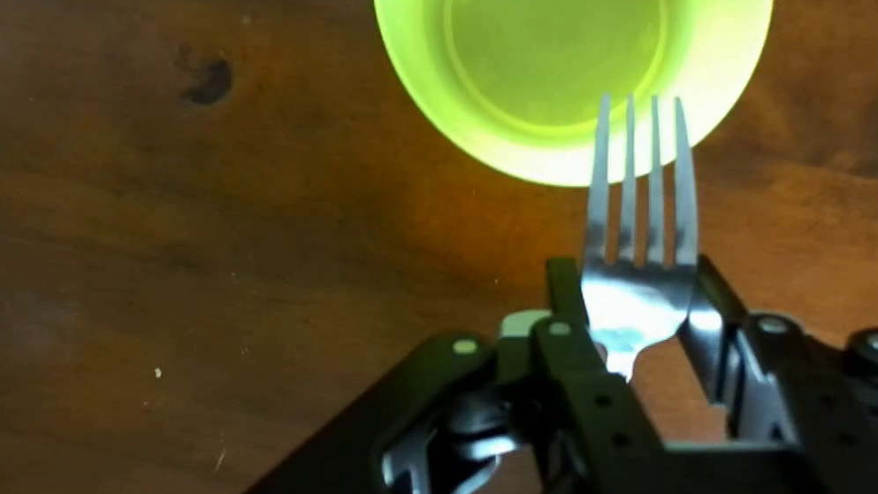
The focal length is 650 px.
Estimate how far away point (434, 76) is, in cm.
21.3
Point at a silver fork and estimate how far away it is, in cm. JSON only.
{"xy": [638, 302], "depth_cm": 15.6}
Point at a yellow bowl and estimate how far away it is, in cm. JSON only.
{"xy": [419, 36], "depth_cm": 21.2}
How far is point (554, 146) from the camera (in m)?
0.230
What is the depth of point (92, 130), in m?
0.232
